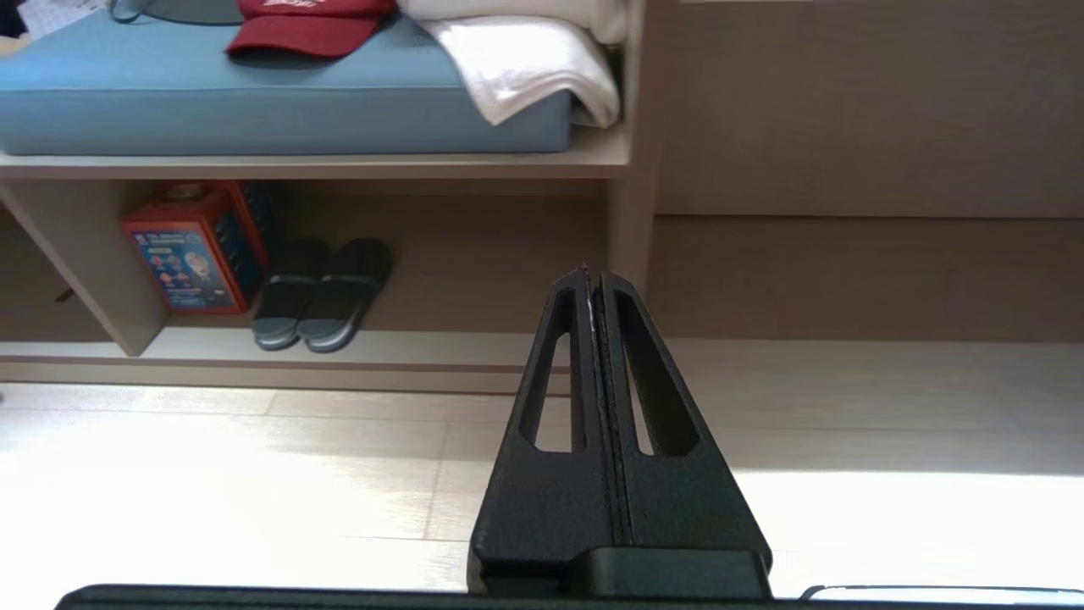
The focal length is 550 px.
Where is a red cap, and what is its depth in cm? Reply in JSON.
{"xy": [322, 28], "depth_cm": 64.9}
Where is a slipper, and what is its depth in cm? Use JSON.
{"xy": [359, 268], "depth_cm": 101.6}
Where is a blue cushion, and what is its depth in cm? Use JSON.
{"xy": [114, 90], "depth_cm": 63.0}
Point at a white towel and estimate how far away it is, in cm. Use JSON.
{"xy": [525, 58], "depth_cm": 60.4}
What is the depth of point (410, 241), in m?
1.119
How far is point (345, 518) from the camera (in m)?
0.783
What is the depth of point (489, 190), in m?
1.221
